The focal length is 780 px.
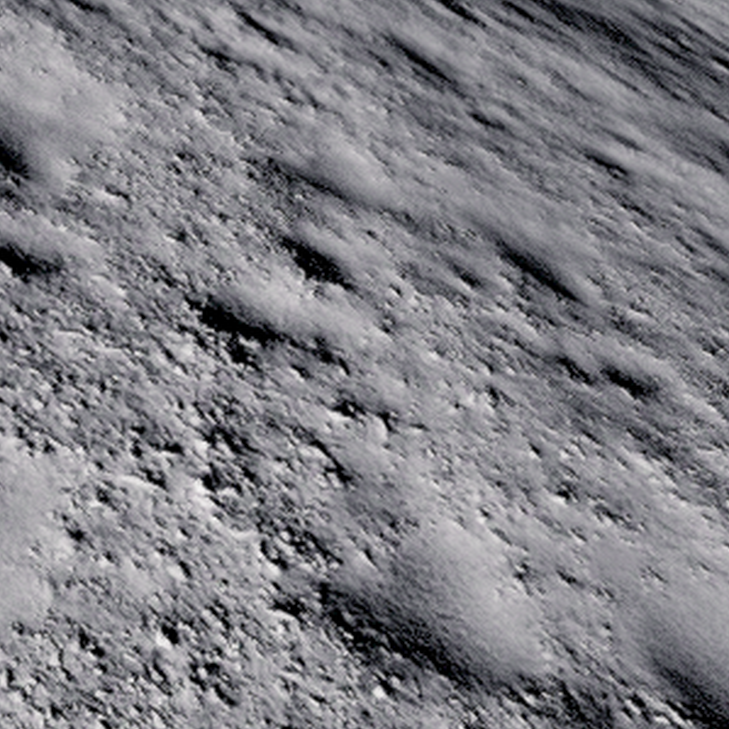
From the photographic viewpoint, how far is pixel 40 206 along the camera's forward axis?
5.09 metres

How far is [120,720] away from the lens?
2.73 metres

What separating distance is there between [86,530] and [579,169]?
23.1ft

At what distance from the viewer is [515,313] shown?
6177mm

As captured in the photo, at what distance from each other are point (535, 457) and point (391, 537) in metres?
1.29

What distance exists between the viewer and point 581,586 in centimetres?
420

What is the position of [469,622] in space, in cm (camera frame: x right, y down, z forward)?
(49, 125, 374)

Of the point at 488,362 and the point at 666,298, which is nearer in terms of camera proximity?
the point at 488,362

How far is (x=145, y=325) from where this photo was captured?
180 inches

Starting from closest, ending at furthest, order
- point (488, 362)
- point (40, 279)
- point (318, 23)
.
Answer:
point (40, 279) → point (488, 362) → point (318, 23)

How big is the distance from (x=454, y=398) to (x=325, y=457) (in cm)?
113

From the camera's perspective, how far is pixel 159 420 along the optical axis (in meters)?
4.03

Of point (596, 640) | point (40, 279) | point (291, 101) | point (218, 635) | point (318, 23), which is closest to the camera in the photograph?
point (218, 635)

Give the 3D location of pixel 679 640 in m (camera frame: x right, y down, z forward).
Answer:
(1.56, 1.43, 4.17)

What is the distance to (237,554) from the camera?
3.55m

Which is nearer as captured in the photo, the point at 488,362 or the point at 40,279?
the point at 40,279

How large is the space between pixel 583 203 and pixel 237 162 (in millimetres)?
3497

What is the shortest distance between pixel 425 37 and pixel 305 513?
27.1 ft

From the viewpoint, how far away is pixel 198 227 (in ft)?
18.2

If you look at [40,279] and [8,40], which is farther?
[8,40]

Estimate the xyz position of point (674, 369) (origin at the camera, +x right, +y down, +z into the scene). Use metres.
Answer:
(2.16, 0.12, 6.36)

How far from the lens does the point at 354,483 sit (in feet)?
13.7

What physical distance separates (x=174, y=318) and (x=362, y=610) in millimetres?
2161
